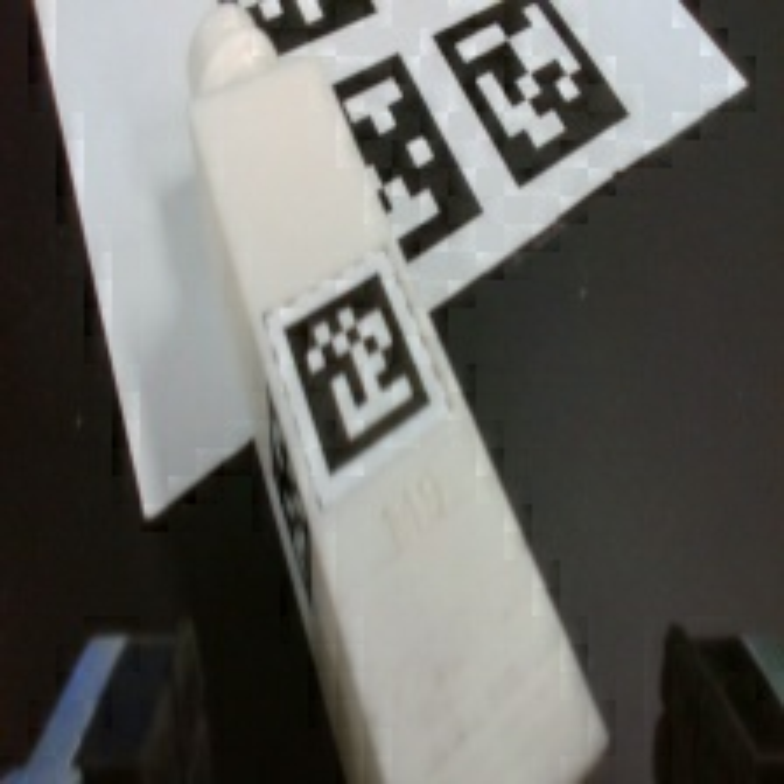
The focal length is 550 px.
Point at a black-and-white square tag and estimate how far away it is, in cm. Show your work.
Location: (358, 372)
Edges: (289, 402), (426, 348)
Apparent size = sqrt((426 - 289)**2 + (402 - 348)**2) = 147 px
Actual size ~ 2.5 cm
Distance from the camera = focal length * actual size / apparent size = 550 * 2.5 / 147 = 9.4 cm
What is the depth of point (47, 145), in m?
0.154
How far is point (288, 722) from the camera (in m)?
0.105
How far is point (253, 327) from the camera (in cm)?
10.0
